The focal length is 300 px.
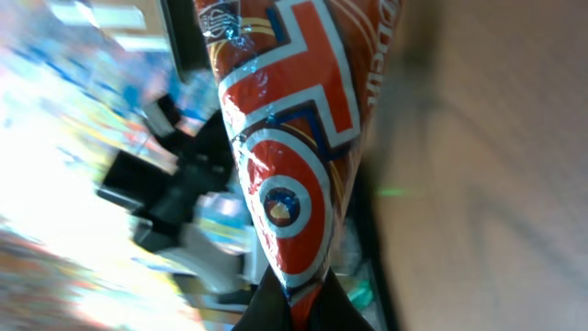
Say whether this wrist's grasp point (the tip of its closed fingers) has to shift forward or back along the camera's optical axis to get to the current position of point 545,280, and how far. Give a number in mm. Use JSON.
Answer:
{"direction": "forward", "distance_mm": 59}

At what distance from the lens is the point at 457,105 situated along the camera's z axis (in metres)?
0.230

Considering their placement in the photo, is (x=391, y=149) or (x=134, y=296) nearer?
(x=391, y=149)

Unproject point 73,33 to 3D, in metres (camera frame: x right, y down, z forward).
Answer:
(-0.614, -0.369, 0.834)

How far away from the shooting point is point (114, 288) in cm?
211.8

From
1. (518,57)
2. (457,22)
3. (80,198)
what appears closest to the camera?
(518,57)

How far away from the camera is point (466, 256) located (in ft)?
0.698

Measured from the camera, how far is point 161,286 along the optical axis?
2080 mm

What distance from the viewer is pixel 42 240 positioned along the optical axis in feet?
5.441

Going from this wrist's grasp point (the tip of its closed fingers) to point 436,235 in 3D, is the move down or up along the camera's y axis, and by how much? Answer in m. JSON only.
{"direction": "down", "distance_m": 0.025}

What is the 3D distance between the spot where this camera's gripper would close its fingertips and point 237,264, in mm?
515

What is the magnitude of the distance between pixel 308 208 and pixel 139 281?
7.769 feet

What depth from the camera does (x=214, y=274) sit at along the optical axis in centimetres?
53.3

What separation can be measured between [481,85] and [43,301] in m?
3.111

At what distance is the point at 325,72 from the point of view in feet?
0.235

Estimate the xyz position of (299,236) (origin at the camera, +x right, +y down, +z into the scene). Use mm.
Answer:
(2, 16, 67)

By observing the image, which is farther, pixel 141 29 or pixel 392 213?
pixel 141 29

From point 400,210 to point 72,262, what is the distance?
2225 mm

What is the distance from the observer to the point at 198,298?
1.781 m

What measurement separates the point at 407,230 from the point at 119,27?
88.6cm

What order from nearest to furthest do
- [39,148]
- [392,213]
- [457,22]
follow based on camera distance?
[457,22], [392,213], [39,148]

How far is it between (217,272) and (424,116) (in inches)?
17.12

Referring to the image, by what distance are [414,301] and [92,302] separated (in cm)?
277.0

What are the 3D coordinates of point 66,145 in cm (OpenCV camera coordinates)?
(-85.6, -7.0, 112.5)

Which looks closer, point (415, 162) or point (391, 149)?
point (415, 162)

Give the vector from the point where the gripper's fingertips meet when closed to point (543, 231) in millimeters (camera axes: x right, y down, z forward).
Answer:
(134, 1, 62)

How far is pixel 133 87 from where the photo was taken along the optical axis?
94.5 cm
